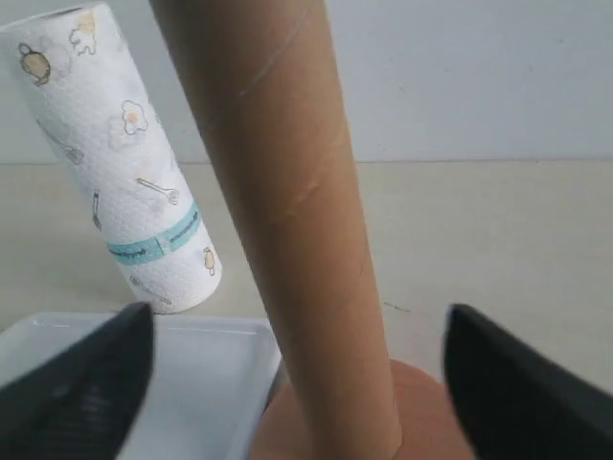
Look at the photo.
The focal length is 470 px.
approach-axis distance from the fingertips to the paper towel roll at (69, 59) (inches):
9
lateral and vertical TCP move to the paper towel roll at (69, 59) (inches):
6 left and 2 up
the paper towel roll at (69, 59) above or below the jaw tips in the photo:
above
